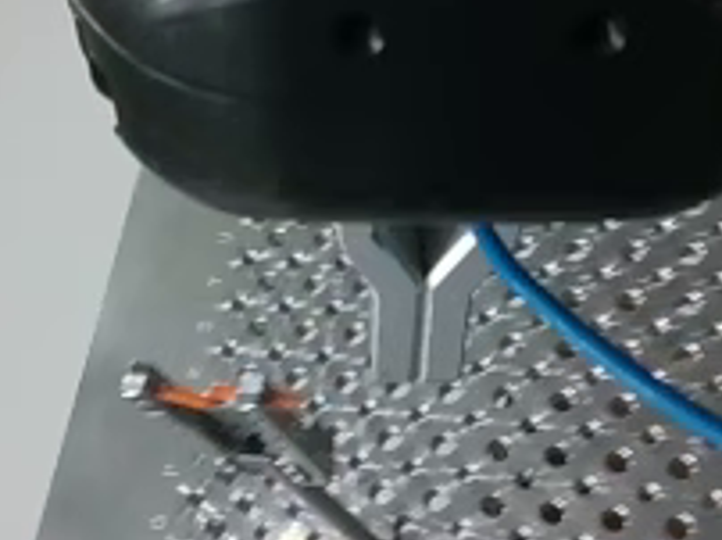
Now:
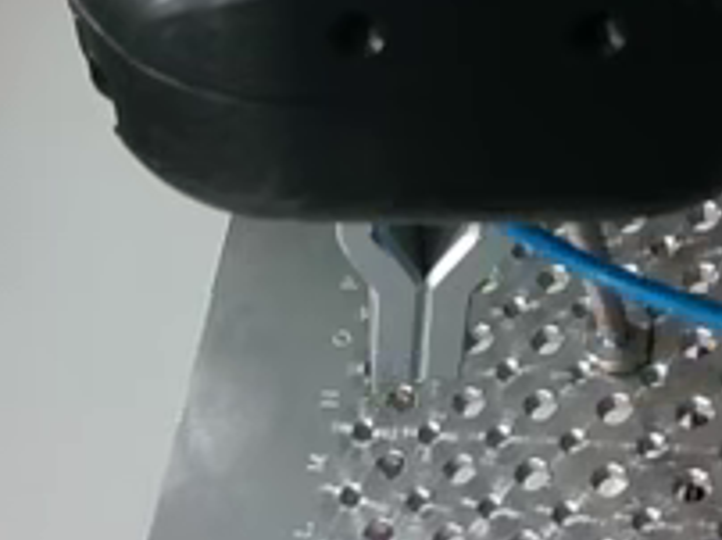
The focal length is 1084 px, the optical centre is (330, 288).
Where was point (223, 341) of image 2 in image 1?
[60, 515]
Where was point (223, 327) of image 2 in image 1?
[61, 502]
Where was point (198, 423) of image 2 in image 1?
out of view
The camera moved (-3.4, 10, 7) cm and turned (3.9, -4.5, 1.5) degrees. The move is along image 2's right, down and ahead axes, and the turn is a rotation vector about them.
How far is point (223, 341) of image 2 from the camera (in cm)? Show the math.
Match in image 1: (60, 515)
Lens distortion: small
Corrected for the turn = (60, 515) rotated by (-3.9, 4.5, -1.5) degrees = (152, 595)
Shift in y = 595 − 341 = 254 px
Pixels from centre = 595 − 288 = 307 px
Depth = (focal length × move down − pixels from centre × move ahead) ÷ shift = (1084 × 10 − 307 × 7) ÷ 254 = (10840 − 2149) ÷ 254 = 8691 ÷ 254 = 34.2 cm
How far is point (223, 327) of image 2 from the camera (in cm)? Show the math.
Match in image 1: (61, 502)
Lens distortion: small
Corrected for the turn = (61, 502) rotated by (-3.9, 4.5, -1.5) degrees = (153, 582)
Shift in y = 582 − 327 = 255 px
Pixels from centre = 582 − 288 = 294 px
Depth = (focal length × move down − pixels from centre × move ahead) ÷ shift = (1084 × 10 − 294 × 7) ÷ 255 = (10840 − 2058) ÷ 255 = 8782 ÷ 255 = 34.4 cm
